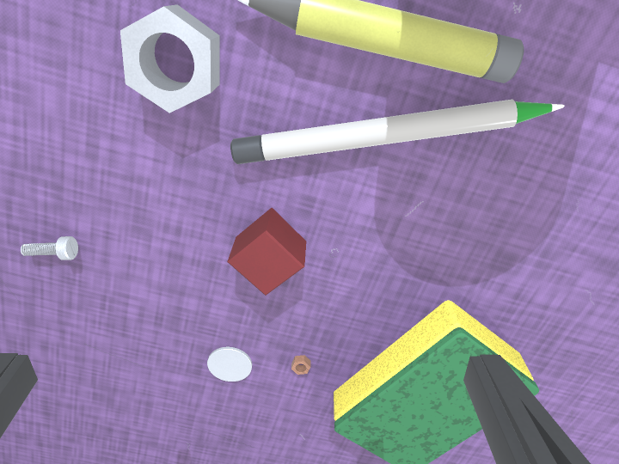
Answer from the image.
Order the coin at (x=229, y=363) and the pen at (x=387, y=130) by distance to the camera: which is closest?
The pen
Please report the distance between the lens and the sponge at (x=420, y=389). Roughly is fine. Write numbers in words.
Twenty-three centimetres
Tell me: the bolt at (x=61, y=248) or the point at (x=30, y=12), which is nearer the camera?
The point at (x=30, y=12)
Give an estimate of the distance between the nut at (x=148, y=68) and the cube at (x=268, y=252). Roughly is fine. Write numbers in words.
Nine centimetres
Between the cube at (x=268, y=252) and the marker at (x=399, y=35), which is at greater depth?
The cube
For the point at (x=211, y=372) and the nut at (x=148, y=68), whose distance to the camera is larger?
The point at (x=211, y=372)
